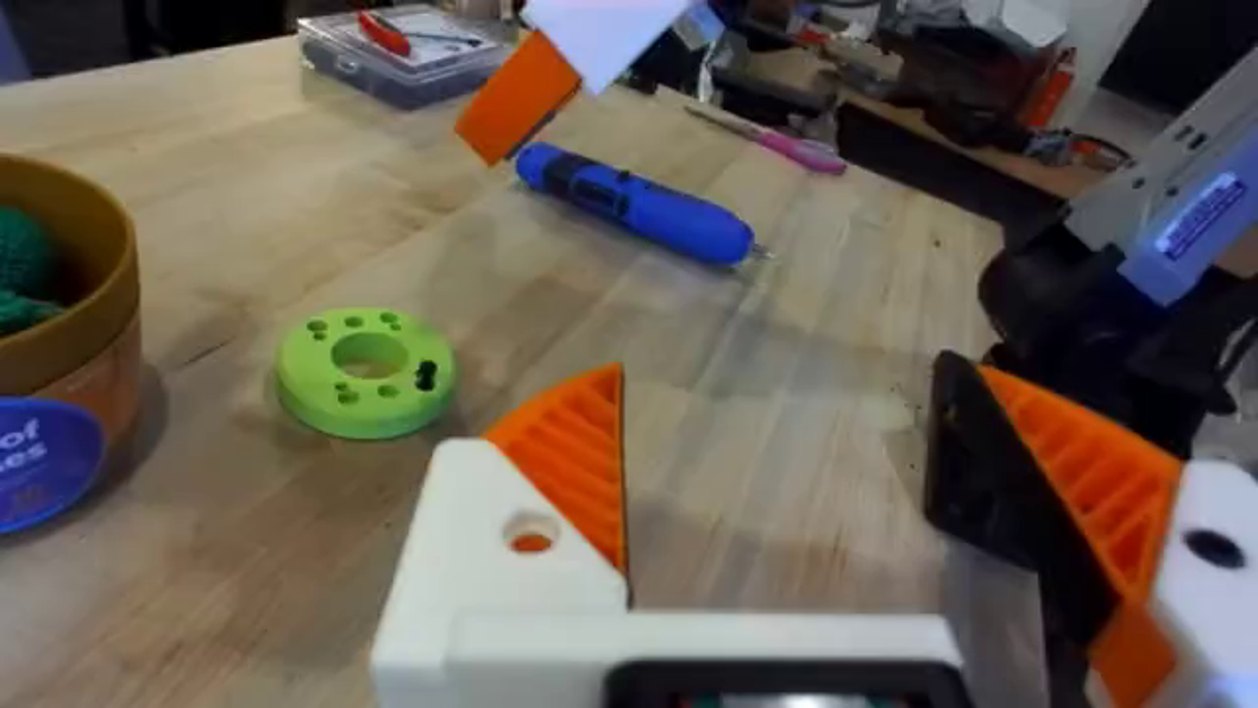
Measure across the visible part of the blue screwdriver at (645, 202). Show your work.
Actual span ≈ 4.1 cm
Edges: (635, 230), (653, 183)
Span in the image = √((653 - 635)² + (230 - 183)²) = 50 px
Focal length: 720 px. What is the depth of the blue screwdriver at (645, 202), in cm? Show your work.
Distance from the camera = focal length × actual span / span in the image = 720 × 4.1 / 50 = 59.0 cm
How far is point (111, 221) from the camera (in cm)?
28.9
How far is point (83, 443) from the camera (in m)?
0.27
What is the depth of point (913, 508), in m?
0.43
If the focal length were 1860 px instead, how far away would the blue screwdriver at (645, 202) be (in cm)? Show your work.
Distance from the camera = focal length × actual span / span in the image = 1860 × 4.1 / 50 = 152.5 cm
